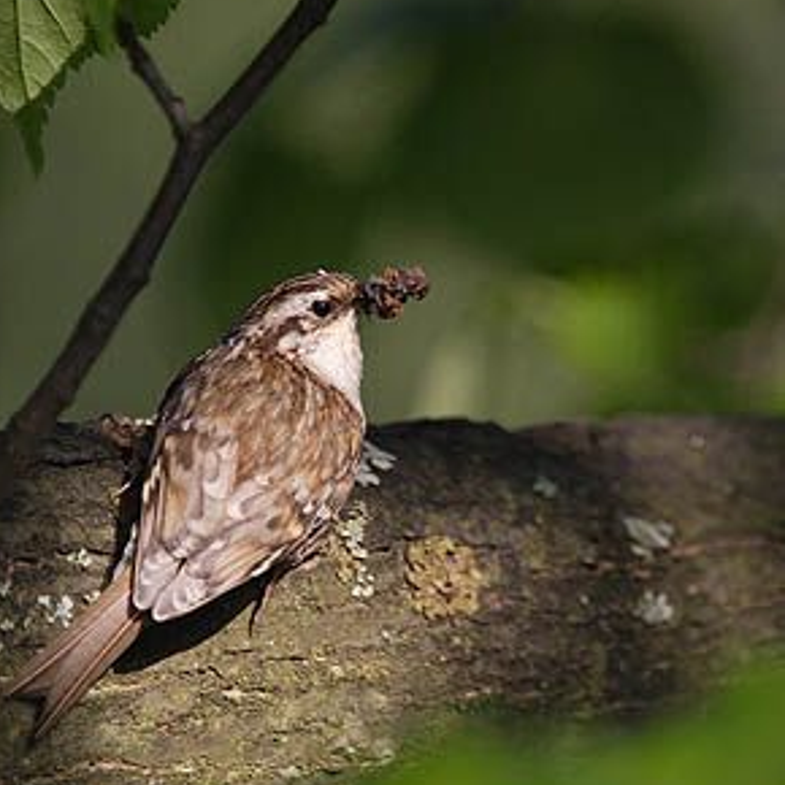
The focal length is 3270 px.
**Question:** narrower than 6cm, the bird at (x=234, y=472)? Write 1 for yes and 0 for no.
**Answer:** 1

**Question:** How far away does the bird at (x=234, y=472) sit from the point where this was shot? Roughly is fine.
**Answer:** 65cm

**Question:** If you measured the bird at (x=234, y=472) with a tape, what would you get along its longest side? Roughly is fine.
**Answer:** 12cm

